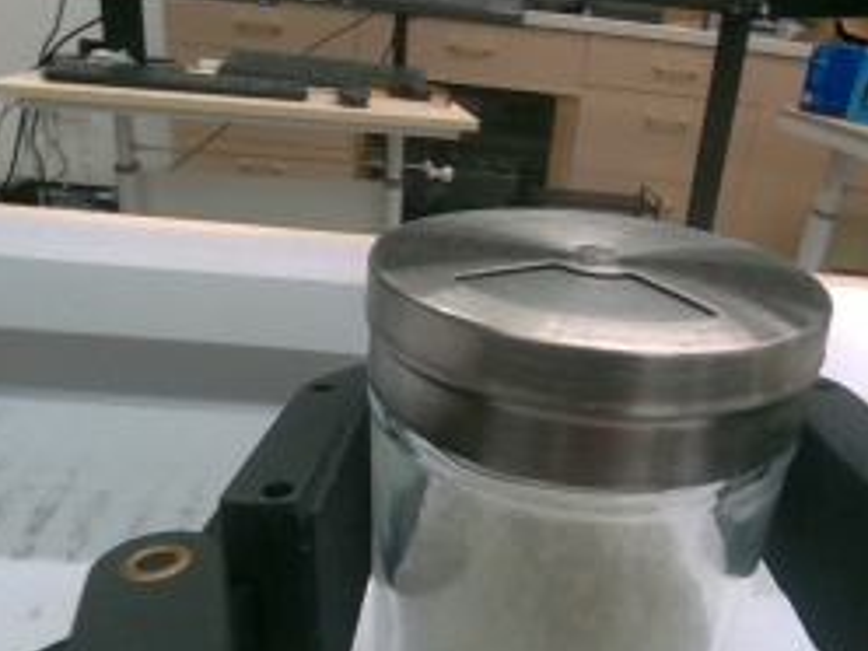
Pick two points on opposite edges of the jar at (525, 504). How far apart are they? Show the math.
Actual size ≈ 4.5 cm
Edge pixels: (376, 504), (768, 504)
Size in the image = 768 - 376 = 392 px
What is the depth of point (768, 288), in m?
0.09
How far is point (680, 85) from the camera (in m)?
2.41
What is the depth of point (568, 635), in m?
0.08
